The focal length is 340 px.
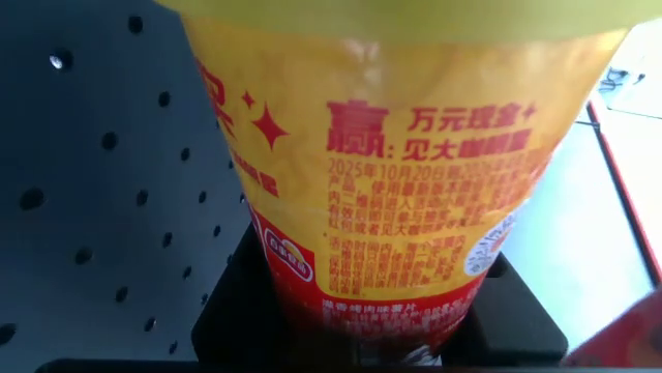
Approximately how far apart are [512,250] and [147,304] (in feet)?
0.962

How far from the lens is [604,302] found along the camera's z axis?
0.269 meters

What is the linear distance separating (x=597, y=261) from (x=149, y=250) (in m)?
0.354

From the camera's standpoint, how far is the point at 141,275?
0.391ft

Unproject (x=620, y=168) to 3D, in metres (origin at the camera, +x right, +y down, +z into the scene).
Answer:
(0.351, -0.028, 0.407)

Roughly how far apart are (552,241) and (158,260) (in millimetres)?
332

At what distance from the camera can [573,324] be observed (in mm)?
253

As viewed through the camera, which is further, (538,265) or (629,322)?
(538,265)

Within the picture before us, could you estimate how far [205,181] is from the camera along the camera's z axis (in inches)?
5.50

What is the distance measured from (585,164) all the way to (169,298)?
0.476 m

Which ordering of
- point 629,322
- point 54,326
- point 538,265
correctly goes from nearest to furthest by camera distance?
1. point 54,326
2. point 629,322
3. point 538,265

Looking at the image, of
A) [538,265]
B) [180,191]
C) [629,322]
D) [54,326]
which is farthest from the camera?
[538,265]

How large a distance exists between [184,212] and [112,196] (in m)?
0.033

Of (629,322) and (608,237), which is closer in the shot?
(629,322)

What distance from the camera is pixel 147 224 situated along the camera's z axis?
0.384 ft

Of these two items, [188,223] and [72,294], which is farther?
[188,223]

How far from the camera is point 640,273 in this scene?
292 millimetres

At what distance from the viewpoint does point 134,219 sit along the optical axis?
0.112 metres

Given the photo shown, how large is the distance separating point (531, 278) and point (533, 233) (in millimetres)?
56

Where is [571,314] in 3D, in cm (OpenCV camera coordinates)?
(18.6, 9.4, 25.9)

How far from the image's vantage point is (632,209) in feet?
1.156

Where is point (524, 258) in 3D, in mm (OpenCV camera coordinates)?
(172, 59, 298)

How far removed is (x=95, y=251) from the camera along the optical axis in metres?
0.101
